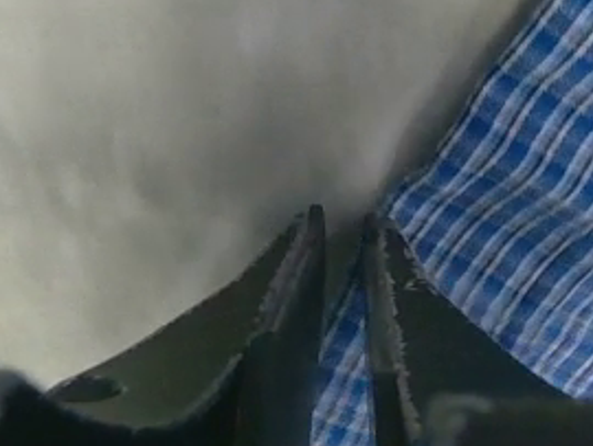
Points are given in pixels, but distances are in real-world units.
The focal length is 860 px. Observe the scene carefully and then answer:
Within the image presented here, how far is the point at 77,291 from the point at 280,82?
51 millimetres

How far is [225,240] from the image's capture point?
15.1cm

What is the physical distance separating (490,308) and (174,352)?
87mm

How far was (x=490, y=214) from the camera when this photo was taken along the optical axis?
151mm

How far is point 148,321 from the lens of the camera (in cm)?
15.8

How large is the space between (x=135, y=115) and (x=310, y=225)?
0.108 ft

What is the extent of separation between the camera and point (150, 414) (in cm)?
6.8

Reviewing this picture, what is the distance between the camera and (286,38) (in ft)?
0.426

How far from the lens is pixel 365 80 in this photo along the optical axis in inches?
5.38

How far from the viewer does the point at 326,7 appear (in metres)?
0.128

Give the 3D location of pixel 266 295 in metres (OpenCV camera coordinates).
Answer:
(-0.003, 0.008, 0.106)

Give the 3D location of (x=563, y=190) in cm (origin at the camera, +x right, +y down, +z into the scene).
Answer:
(4.6, -0.6, 14.6)

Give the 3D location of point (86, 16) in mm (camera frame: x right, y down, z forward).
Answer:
(-30, -29, 122)

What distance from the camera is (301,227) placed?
0.136 meters

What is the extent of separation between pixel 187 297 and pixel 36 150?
3.9 centimetres

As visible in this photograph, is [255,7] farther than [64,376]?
No

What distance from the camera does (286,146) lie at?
0.464 feet

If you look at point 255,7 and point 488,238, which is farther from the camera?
point 488,238

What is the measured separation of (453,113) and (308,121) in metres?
0.025

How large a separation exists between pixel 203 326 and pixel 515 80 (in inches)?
2.72

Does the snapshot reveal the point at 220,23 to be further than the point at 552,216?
No
